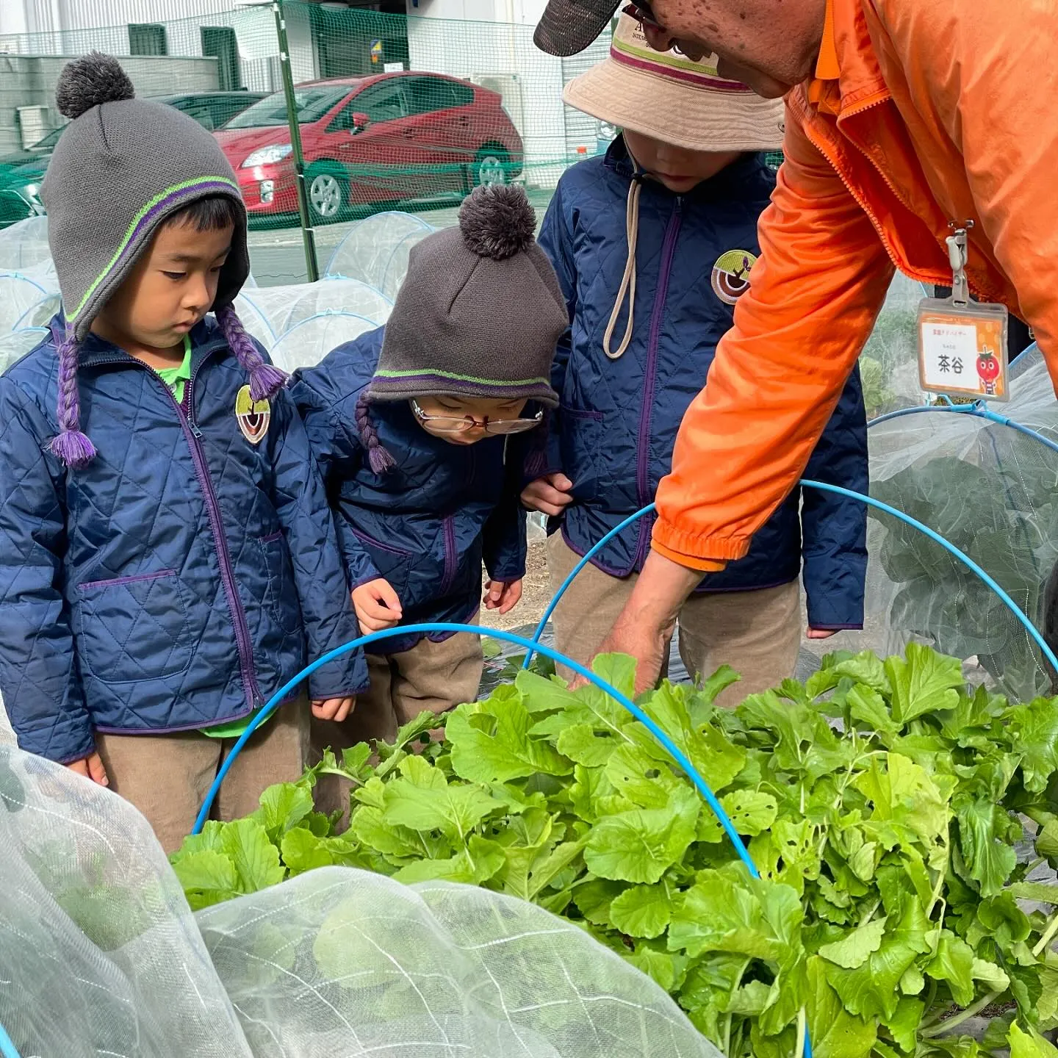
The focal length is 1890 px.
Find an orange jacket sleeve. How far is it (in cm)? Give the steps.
Pixel: (774, 363)
Opposite edges: (695, 566), (844, 185)
Size in the image = √((844 − 695)² + (566 − 185)²) = 409 px
Actual size ≈ 42.8 cm
Depth = focal length × actual size ÷ size in the image = 1890 × 42.8 ÷ 409 = 197.8 cm
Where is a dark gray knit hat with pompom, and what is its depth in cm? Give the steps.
Pixel: (124, 216)
Opposite edges: (92, 457), (114, 60)
Size in the image = √((114 − 92)² + (457 − 60)²) = 398 px
Actual size ≈ 43.8 cm
Depth = focal length × actual size ÷ size in the image = 1890 × 43.8 ÷ 398 = 208.0 cm
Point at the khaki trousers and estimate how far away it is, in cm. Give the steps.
Pixel: (702, 625)
Opposite edges: (551, 587), (799, 649)
Size in the image = √((799 − 551)² + (649 − 587)²) = 256 px
Actual size ≈ 33.4 cm
Depth = focal length × actual size ÷ size in the image = 1890 × 33.4 ÷ 256 = 246.6 cm
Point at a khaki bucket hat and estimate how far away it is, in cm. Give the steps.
Pixel: (675, 98)
Opposite edges: (574, 78), (781, 131)
Size in the image = √((781 − 574)² + (131 − 78)²) = 214 px
Actual size ≈ 25.5 cm
Depth = focal length × actual size ÷ size in the image = 1890 × 25.5 ÷ 214 = 225.2 cm
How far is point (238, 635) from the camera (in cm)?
217.4
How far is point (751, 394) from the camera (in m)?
1.981
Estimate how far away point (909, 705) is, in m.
1.834
